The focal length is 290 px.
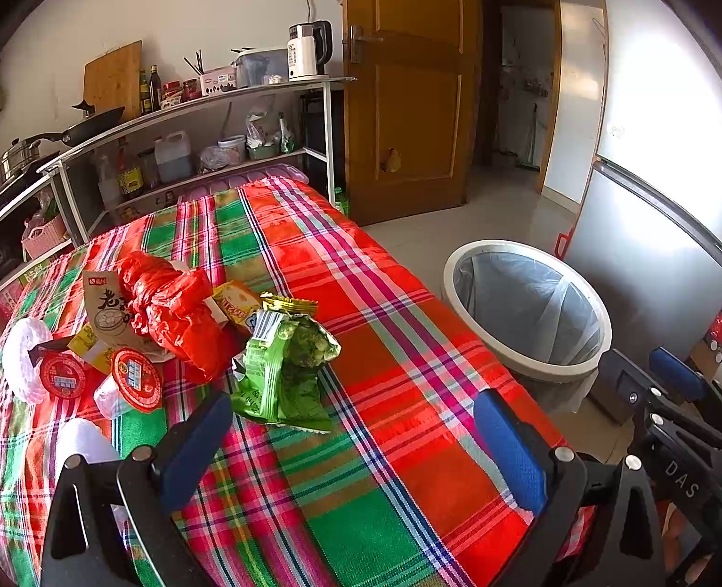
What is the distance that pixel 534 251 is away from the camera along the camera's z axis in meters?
0.392

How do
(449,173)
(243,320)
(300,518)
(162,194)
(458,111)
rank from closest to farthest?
(300,518)
(243,320)
(162,194)
(458,111)
(449,173)

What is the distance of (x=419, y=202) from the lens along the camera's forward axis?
1.500 metres

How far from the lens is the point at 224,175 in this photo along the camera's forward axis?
1140mm

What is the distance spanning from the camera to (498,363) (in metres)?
0.191

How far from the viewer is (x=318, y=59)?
0.741m

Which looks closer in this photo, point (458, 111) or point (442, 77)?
point (442, 77)

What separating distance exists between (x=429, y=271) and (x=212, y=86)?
1.145m

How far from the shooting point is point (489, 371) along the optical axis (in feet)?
0.591

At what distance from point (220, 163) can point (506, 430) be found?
130.4 cm

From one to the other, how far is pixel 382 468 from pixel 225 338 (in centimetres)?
12.2

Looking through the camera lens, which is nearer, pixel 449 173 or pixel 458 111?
pixel 458 111

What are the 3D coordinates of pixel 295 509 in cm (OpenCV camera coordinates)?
(-3.2, 10.8, 11.3)

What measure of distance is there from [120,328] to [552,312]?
533mm

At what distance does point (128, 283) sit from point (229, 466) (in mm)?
142

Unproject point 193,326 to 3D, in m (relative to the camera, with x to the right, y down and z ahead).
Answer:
(-0.099, 0.019, 0.151)

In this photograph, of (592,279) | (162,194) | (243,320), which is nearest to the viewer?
(243,320)

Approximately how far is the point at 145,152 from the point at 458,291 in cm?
130.3

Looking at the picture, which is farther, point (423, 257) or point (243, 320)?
point (423, 257)

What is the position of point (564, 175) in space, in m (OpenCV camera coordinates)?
(1.720, -1.011, 1.856)

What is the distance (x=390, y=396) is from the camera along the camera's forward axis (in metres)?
0.167

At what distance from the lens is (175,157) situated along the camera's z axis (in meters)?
0.934

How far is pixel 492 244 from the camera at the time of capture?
398 millimetres
